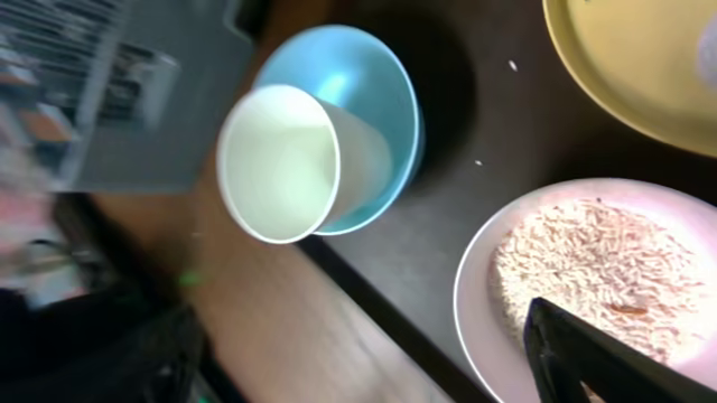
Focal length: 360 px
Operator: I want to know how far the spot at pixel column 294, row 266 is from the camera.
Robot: 11.4 inches
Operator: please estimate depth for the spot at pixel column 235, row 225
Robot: 12.6 inches
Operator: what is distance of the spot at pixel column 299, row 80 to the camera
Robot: 9.3 inches
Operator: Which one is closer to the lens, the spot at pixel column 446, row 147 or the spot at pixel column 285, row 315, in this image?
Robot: the spot at pixel column 446, row 147
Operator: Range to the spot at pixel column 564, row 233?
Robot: 7.0 inches
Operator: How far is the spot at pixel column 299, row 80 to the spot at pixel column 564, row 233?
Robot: 7.0 inches
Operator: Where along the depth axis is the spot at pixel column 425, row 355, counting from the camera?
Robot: 9.4 inches
